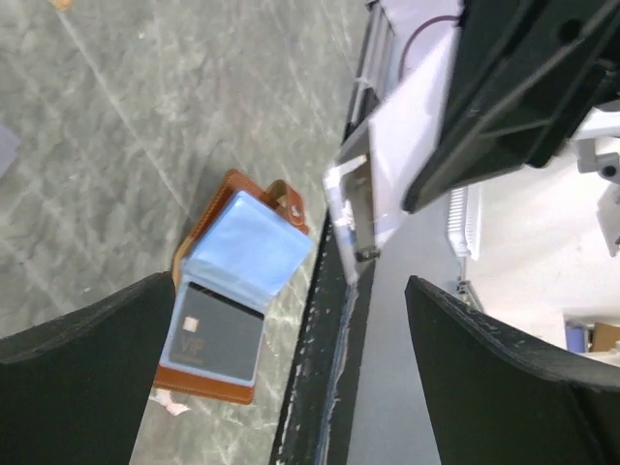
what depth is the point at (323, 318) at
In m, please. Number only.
0.436

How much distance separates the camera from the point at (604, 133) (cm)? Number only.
44.6

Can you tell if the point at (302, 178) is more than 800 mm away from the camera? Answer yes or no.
no

